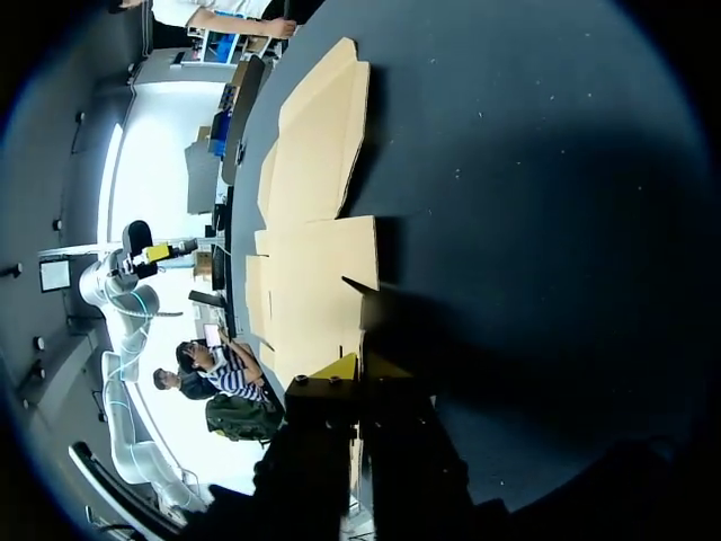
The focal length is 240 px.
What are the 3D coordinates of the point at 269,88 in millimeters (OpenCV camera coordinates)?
(-215, -420, 395)

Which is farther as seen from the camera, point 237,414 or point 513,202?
point 237,414

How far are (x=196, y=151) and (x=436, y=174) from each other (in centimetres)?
342.3

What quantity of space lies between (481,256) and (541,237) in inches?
0.99

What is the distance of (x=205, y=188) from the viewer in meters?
2.373

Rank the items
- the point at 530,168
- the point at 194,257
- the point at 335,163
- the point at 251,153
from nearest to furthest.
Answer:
the point at 530,168, the point at 335,163, the point at 251,153, the point at 194,257

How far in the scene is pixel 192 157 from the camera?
225.1cm

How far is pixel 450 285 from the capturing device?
0.094 m

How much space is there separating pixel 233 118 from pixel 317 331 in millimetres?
1989

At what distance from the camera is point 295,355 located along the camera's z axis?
0.217 metres

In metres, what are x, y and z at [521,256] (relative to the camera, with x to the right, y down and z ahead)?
(0.055, -0.005, 0.069)

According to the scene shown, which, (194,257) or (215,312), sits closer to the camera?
(194,257)

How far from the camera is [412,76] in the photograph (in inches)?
3.84

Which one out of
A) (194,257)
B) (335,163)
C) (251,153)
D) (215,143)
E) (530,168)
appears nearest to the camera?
(530,168)

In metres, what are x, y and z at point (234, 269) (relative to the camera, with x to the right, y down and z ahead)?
(-0.399, -0.003, 0.663)

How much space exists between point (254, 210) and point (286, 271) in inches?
9.80

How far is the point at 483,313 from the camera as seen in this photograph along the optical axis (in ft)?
0.268

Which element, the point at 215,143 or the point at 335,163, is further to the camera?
the point at 215,143

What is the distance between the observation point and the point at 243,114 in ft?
4.783

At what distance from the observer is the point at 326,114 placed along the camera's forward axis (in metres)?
0.162

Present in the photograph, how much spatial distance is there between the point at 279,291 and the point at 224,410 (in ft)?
6.489

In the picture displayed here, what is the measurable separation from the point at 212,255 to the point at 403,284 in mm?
1514

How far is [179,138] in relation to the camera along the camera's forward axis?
2156 millimetres
